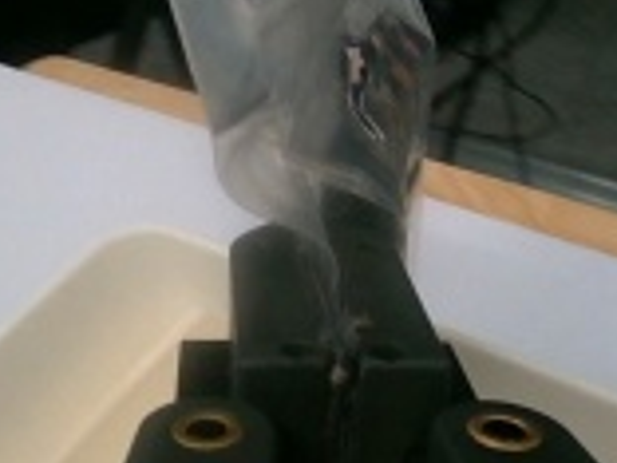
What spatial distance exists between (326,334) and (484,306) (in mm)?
321

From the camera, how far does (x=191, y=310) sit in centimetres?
34.1

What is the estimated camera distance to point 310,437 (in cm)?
8.4

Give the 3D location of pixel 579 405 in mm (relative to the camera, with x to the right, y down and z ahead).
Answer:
(76, 50, 252)

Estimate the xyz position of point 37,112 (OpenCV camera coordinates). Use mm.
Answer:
(-191, -83, 589)

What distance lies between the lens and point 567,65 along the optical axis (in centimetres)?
159.6

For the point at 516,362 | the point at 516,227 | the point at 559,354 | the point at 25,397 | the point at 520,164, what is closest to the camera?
the point at 516,362

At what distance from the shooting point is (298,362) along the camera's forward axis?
0.083m

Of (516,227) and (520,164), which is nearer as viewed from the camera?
(516,227)

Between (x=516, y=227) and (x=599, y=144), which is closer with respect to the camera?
(x=516, y=227)

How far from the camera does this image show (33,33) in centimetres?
144.9

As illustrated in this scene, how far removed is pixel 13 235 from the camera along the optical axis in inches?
19.43

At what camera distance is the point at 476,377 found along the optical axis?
271mm

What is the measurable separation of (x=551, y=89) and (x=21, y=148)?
118.2 cm

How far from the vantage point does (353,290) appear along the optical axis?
0.094m

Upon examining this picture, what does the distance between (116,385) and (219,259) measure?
0.248 feet

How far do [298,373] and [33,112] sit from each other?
55.2 centimetres
